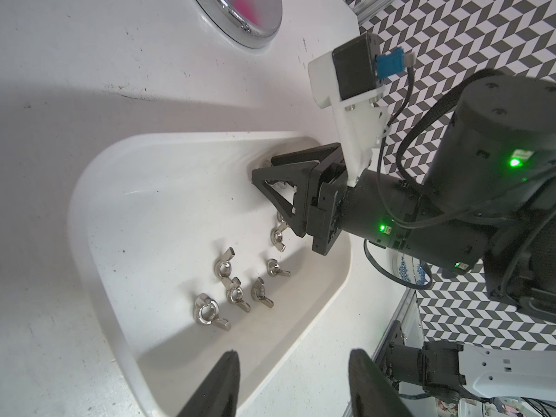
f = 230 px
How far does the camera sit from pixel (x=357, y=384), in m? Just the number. 0.078
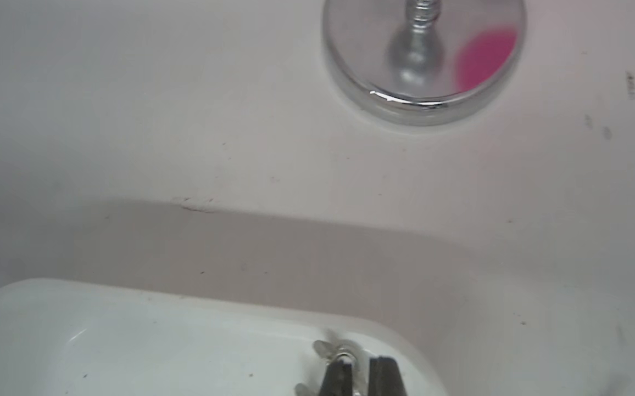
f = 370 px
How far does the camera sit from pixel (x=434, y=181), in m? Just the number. 0.234
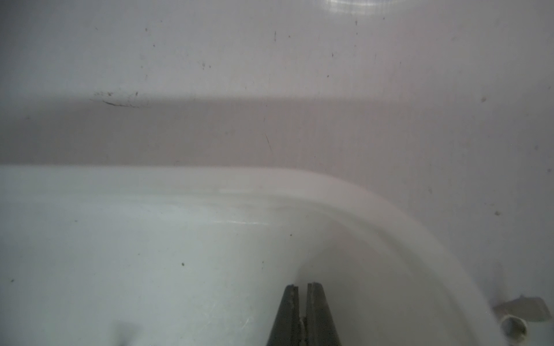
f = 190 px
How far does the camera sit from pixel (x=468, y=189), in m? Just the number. 0.099
